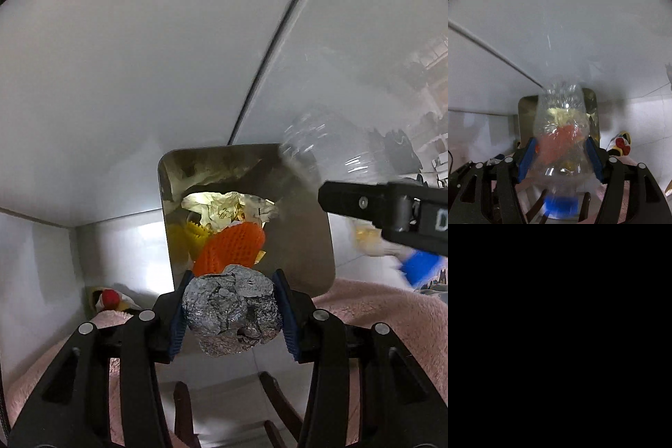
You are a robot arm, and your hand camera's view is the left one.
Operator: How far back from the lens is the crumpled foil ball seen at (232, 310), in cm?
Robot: Roughly 8.7 centimetres.
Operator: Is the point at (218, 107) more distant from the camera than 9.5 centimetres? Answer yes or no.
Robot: Yes.
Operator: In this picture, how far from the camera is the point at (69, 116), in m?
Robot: Roughly 0.114 metres.
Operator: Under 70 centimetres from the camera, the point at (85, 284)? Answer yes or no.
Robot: Yes.
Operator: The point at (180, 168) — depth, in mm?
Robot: Roughly 246 millimetres.
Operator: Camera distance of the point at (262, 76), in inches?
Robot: Roughly 5.0 inches.
